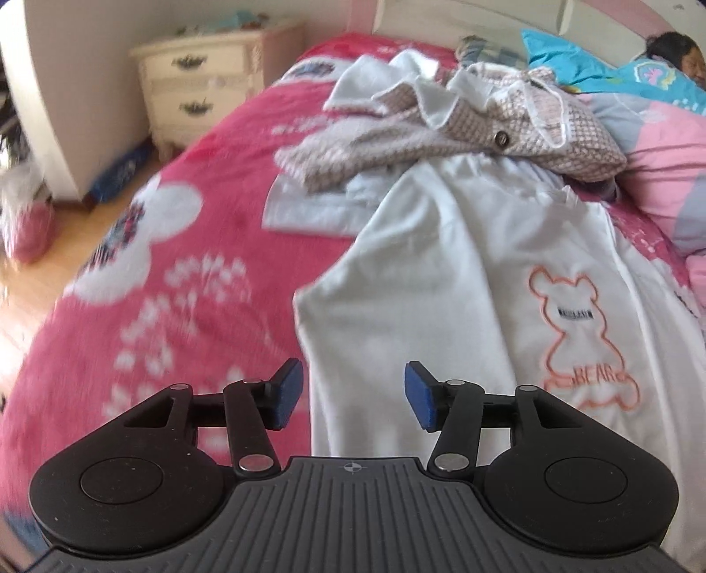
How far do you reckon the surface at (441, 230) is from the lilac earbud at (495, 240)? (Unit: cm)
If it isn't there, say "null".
null
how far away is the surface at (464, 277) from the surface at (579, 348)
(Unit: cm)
14.0
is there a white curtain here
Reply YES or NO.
NO
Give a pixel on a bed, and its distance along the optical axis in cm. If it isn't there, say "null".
(175, 247), 29.6 centimeters
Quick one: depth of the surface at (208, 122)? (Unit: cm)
101.5
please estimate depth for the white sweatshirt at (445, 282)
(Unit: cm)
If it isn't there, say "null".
29.6
